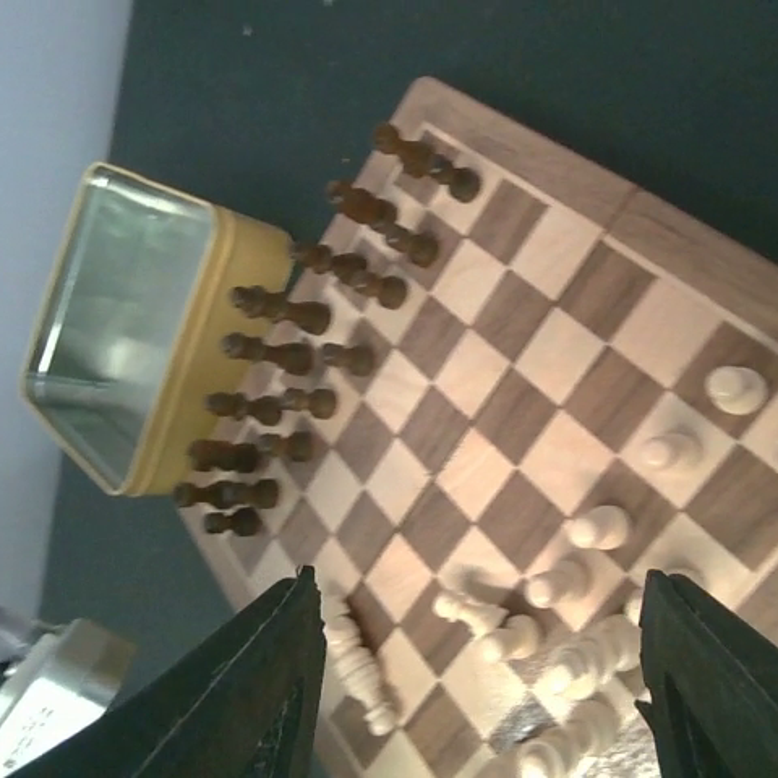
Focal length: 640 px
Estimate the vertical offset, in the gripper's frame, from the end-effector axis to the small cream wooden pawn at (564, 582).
down: 8.8 centimetres
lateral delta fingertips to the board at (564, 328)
right: 3.4 centimetres
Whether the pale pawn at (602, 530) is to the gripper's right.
yes
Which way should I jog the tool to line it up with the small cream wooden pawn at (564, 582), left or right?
right
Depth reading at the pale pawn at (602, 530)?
approx. 21.6 centimetres
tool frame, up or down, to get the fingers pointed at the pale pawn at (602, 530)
down
